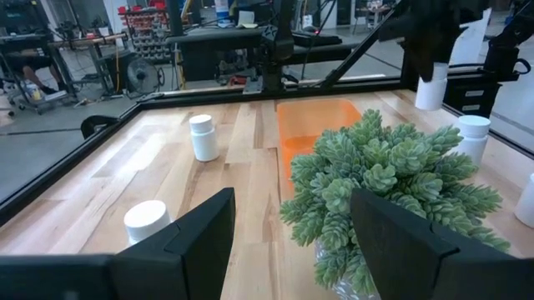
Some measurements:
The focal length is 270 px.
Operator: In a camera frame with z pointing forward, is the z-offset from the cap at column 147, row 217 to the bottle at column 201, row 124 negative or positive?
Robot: positive
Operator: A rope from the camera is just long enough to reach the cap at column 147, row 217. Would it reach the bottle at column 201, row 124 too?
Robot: no
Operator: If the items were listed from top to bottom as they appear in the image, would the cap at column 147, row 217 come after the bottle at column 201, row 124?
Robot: yes
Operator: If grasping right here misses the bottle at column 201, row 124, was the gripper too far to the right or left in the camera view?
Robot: right
